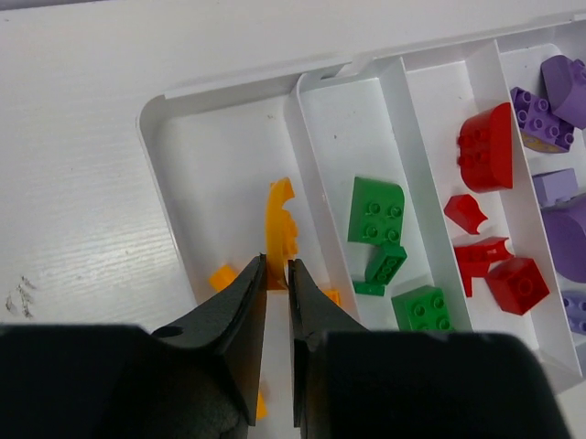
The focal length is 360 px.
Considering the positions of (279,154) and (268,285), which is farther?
(279,154)

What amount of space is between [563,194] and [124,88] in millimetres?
323

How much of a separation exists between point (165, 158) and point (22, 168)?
84 millimetres

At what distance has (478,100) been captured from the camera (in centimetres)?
28.5

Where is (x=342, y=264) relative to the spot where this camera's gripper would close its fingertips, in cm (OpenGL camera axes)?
(3.8, -1.0, -7.8)

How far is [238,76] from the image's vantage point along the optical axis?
0.247m

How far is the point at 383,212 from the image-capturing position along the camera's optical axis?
0.246m

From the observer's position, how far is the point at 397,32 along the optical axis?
0.277 metres

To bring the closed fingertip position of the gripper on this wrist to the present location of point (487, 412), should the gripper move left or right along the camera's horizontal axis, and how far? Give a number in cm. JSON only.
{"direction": "right", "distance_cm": 2.2}

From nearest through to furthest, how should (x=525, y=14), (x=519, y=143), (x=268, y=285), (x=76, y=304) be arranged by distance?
(x=268, y=285) < (x=76, y=304) < (x=519, y=143) < (x=525, y=14)

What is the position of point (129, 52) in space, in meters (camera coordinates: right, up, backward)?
(-0.106, 0.110, -0.231)

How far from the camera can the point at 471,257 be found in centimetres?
26.6

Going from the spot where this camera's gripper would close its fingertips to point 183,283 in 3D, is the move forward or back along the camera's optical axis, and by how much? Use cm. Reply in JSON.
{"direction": "forward", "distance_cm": 8.6}

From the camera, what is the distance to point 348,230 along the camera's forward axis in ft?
0.847

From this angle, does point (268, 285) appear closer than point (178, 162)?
Yes

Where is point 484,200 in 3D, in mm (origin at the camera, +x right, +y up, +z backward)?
(156, 17, -288)

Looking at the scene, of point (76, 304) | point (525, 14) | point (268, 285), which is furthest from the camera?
point (525, 14)

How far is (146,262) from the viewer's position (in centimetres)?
23.0

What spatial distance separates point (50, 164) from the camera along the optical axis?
219 millimetres

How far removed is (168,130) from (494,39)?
241 mm

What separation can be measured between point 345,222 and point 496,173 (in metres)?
0.113

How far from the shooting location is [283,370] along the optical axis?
24.7cm

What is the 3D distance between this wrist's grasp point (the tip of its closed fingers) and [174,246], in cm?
8.9

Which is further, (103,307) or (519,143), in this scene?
(519,143)

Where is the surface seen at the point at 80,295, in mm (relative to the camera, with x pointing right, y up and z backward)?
(-131, -46, -221)

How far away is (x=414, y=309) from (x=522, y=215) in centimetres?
11.9

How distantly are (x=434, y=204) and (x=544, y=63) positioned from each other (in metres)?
0.173
